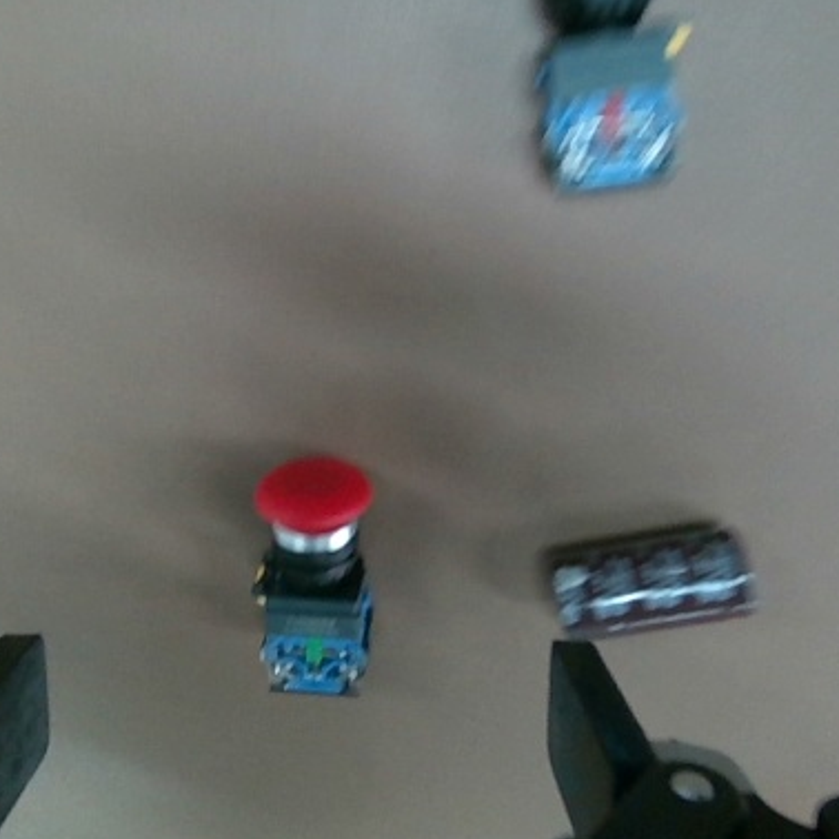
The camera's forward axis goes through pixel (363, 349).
**What translation vector, in cm, points from the camera to the red button? Axes: x right, y down, z forward.**
[-1.5, 7.4, 28.1]

**Output the position of the dark reddish-black cylinder relative to the camera: x, y, z in cm, axes x right, y down, z forward.**
[9.4, 7.4, 28.0]

